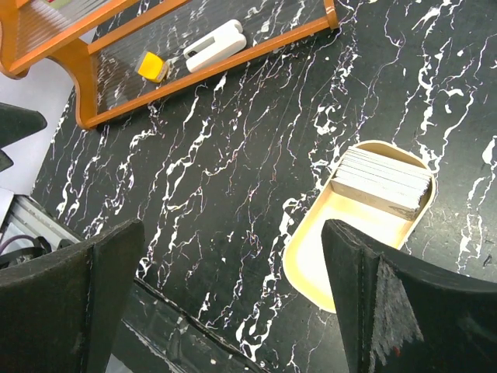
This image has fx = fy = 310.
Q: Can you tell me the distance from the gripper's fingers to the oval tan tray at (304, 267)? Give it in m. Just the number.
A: 0.254
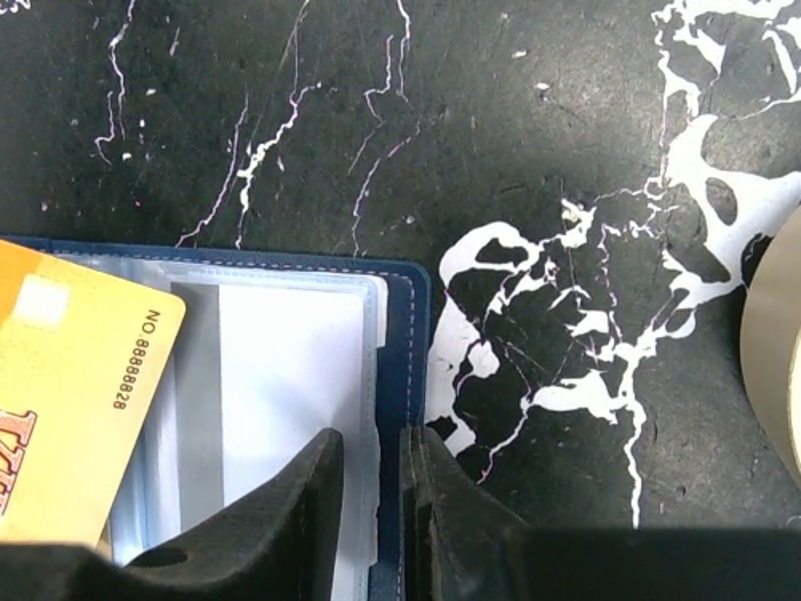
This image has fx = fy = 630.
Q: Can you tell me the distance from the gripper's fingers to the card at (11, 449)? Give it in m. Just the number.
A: 0.078
